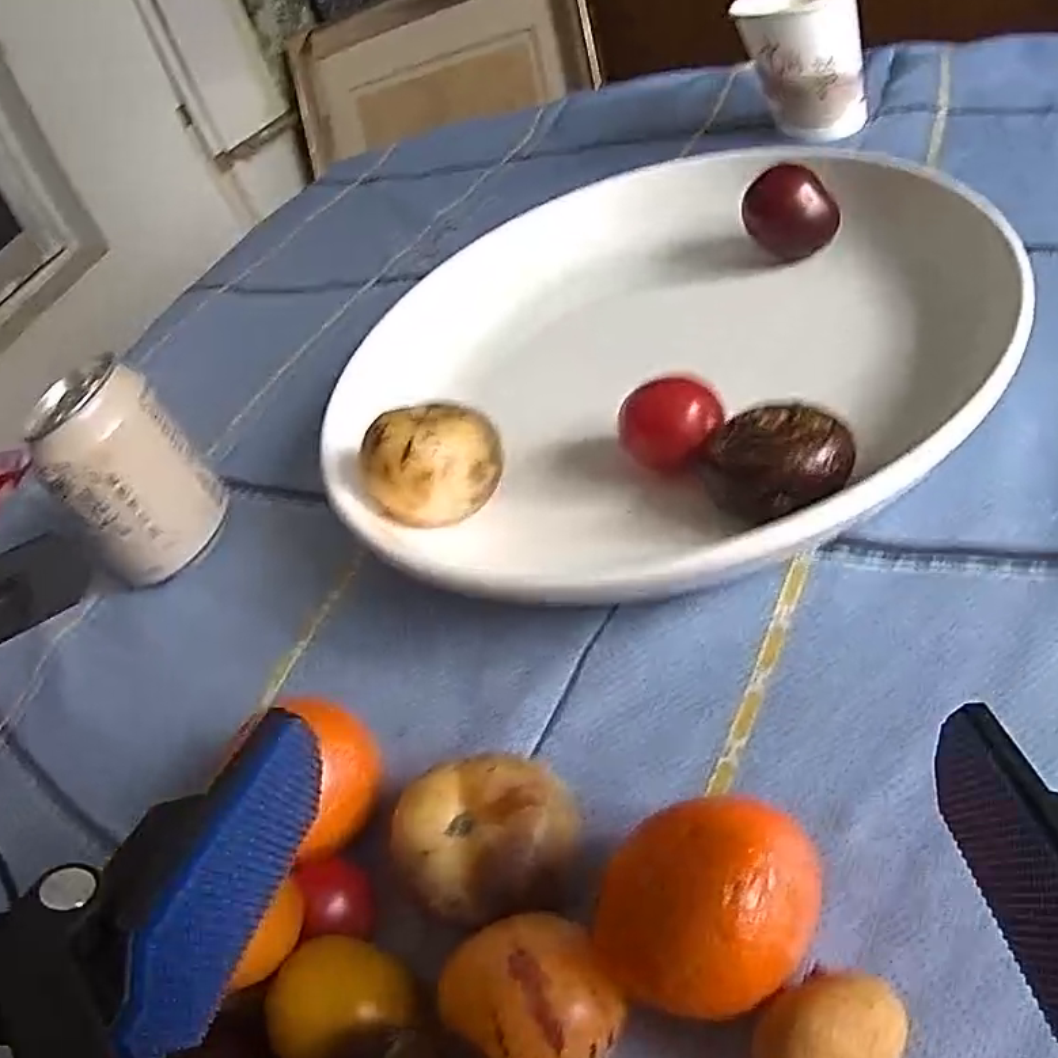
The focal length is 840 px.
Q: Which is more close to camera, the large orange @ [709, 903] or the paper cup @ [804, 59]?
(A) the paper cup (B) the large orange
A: (B) the large orange
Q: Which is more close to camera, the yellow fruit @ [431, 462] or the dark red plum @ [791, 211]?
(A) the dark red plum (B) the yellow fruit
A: (B) the yellow fruit
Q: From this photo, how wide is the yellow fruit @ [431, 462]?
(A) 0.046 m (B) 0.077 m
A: (A) 0.046 m
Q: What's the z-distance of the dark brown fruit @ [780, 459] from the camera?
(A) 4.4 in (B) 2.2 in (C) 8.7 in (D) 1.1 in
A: (C) 8.7 in
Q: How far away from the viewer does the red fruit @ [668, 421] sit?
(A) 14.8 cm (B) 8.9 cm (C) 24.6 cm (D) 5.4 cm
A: (C) 24.6 cm
